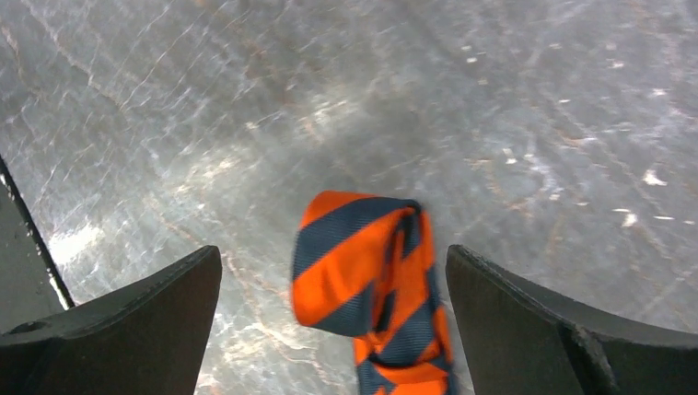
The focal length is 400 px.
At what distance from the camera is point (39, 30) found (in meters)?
0.25

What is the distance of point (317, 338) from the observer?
24.0 centimetres

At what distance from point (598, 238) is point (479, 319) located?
0.488ft

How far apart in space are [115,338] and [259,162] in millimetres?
169

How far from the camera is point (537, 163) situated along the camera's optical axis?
22.5 centimetres

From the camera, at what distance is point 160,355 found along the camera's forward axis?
0.10m

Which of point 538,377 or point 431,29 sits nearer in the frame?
point 538,377

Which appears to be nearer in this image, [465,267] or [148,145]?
[465,267]

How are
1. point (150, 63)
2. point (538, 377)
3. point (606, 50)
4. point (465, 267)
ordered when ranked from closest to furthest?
point (538, 377)
point (465, 267)
point (606, 50)
point (150, 63)

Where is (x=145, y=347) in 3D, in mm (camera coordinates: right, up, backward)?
(-47, -34, -88)

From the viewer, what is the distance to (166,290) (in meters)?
0.10

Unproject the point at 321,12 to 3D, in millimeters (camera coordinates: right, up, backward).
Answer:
(-16, 107, -231)

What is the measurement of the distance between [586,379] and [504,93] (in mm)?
187

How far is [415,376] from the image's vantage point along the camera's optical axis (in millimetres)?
216

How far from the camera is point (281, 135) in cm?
23.6

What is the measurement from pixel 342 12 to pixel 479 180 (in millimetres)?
124

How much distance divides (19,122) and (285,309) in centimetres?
21.0

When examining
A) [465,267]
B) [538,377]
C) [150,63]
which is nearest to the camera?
[538,377]

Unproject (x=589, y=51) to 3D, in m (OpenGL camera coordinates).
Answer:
(0.130, 0.079, -0.220)

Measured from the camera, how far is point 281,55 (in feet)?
0.77

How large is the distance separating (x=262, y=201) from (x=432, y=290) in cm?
11.2

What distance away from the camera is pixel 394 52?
22.9 cm

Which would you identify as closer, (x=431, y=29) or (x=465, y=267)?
(x=465, y=267)
